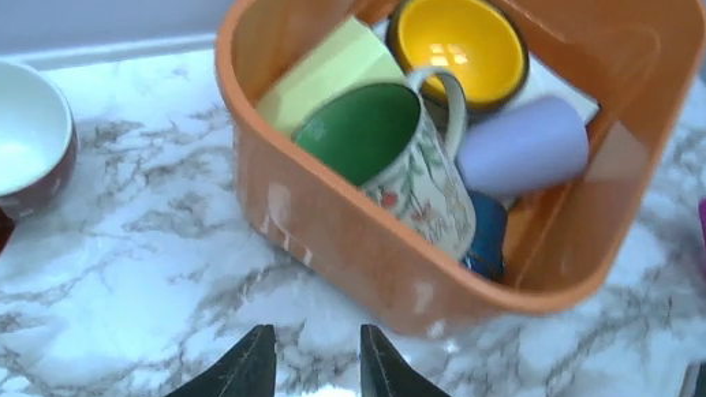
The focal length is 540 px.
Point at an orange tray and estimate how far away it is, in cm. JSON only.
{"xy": [602, 8], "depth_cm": 42.7}
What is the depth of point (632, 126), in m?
0.414
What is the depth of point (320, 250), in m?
0.381
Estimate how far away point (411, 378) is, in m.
0.101
